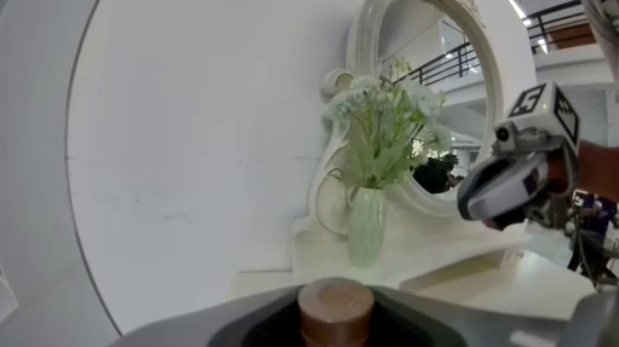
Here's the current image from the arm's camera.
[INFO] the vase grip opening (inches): 2
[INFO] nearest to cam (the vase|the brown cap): brown cap
